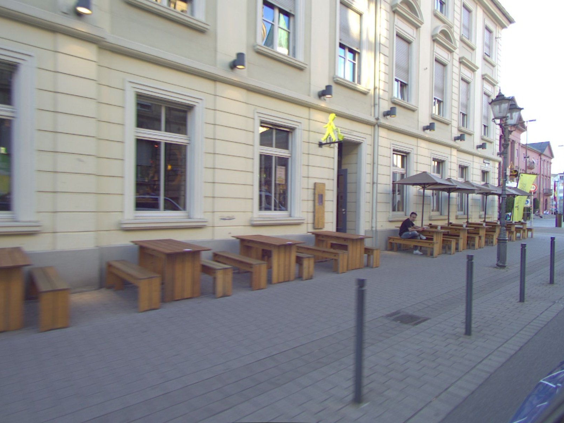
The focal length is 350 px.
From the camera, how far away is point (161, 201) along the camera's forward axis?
7.60m

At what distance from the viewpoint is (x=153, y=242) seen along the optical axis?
6.25 meters

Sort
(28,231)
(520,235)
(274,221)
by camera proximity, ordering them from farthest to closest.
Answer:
(520,235) → (274,221) → (28,231)

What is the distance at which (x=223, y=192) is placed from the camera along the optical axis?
24.6ft

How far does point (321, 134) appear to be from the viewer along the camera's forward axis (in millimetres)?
9559

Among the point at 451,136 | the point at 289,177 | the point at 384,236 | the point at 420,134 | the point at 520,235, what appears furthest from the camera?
the point at 520,235

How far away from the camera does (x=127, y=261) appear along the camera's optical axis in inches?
241

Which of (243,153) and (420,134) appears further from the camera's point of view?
(420,134)

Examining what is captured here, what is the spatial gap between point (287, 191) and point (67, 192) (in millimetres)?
5206

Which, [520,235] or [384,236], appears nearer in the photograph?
[384,236]

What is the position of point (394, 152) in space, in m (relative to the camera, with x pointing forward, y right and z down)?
(13.04, 4.13, -2.11)

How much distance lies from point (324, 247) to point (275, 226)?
1.29m

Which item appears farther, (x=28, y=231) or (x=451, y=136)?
(x=451, y=136)

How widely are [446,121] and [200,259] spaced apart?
12.4m

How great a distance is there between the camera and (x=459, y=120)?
1587 centimetres

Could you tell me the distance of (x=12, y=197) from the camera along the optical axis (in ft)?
16.6

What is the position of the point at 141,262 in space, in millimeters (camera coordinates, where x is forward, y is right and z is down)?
(5928, -2405, 834)

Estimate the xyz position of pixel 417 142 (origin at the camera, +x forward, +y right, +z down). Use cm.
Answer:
(1307, 499, -246)

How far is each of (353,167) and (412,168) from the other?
2950mm

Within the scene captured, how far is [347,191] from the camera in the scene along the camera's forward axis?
10.1 metres

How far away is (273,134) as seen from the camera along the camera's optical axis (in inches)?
345

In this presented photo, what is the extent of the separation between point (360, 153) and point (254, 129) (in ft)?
14.2

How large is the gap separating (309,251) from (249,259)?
5.50 feet
